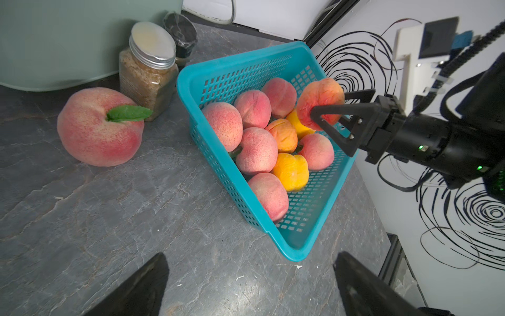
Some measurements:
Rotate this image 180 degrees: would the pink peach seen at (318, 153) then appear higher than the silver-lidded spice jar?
yes

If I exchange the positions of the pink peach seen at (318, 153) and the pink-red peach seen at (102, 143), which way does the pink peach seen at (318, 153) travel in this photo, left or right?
left

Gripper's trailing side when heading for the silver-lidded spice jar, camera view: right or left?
right

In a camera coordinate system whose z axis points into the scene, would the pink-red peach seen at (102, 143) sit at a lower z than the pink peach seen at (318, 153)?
yes

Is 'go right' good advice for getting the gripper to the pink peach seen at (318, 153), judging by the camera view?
yes

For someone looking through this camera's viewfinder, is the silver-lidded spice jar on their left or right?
left

